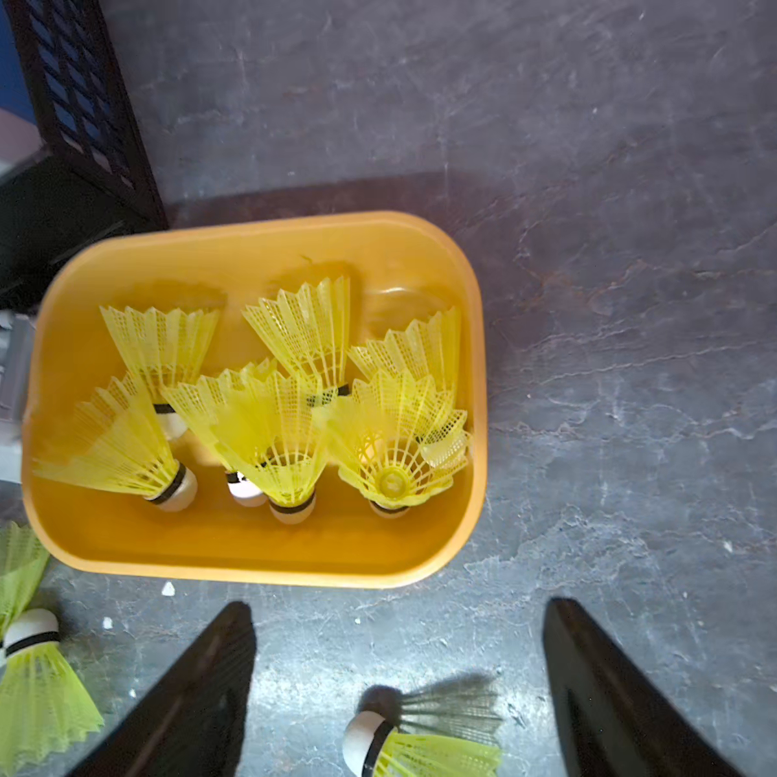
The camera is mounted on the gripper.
- Which way, and how far, should the hand shift sideways to be centered on the shallow orange-yellow plastic storage box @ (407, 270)?
- right: 4 millimeters
- Lateral shift needed to align the end effector with the shuttlecock @ (109, 454)?
- left: 147 millimeters
- What's the depth to the shuttlecock @ (109, 454)?
- roughly 221 millimeters
- The shallow orange-yellow plastic storage box: how far in front of the fingers, along the direction the hand points?
- roughly 187 millimeters
